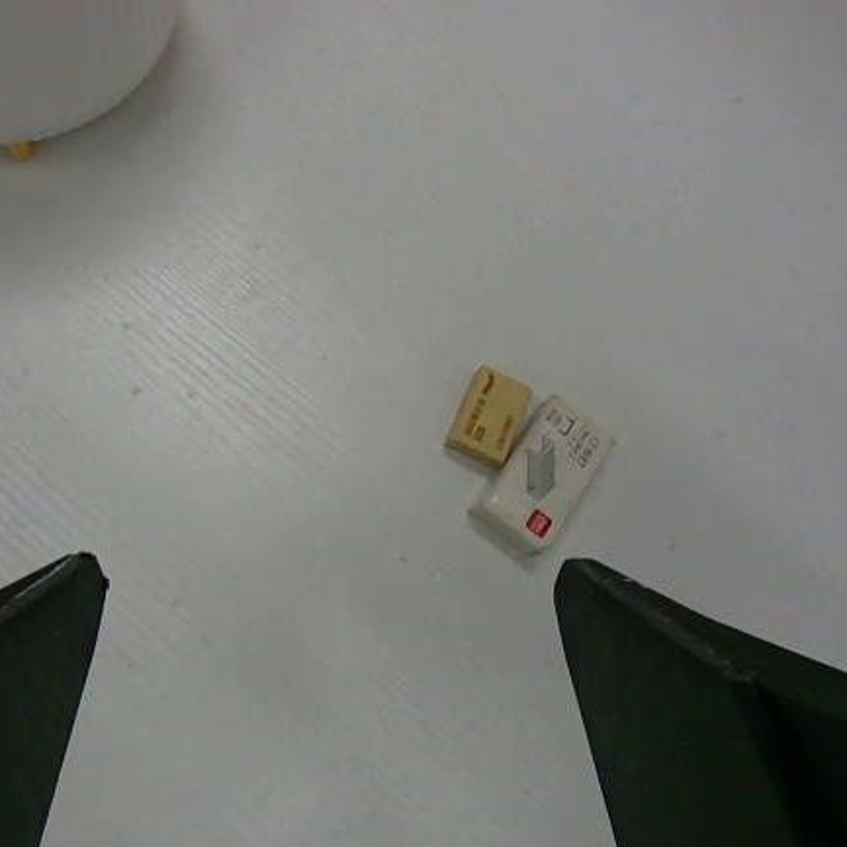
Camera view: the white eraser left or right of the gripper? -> right
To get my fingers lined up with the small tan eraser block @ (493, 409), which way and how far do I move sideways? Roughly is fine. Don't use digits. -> right by six centimetres
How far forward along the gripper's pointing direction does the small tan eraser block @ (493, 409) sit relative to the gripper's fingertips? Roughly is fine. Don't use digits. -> twelve centimetres
